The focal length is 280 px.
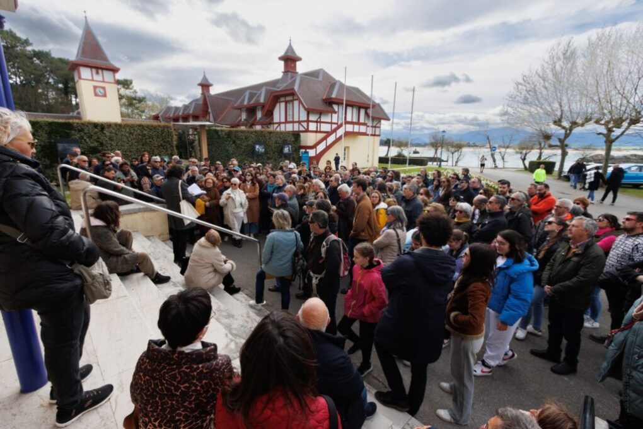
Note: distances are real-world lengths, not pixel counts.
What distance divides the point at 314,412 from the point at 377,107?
112 feet

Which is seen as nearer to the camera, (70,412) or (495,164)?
(70,412)

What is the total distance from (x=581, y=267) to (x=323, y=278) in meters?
3.04

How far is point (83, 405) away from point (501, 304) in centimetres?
401

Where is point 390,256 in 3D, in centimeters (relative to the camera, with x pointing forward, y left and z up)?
(431, -105, -64)

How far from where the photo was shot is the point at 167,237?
7.16 metres

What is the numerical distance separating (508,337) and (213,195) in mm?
6764

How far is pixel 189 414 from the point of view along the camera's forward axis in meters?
1.43

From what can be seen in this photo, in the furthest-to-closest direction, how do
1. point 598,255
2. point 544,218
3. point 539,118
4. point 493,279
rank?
1. point 539,118
2. point 544,218
3. point 598,255
4. point 493,279

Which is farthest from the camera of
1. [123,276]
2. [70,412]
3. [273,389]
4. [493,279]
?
[123,276]

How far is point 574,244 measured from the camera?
339 cm

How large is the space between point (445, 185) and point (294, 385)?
7.42m

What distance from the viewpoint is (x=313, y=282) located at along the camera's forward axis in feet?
12.9

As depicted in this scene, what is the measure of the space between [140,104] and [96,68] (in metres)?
16.8

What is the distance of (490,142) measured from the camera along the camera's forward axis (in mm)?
41344

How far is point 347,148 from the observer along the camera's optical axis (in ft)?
91.9

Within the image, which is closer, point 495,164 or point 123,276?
point 123,276

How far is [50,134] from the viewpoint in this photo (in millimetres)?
11930

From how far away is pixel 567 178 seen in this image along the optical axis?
2059cm

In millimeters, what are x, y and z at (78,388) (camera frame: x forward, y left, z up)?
(2031, 1738, -1246)

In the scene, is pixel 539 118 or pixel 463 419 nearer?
pixel 463 419

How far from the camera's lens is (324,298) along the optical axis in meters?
3.95

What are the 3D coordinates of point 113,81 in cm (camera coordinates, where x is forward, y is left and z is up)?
(2983, 2188, 1393)
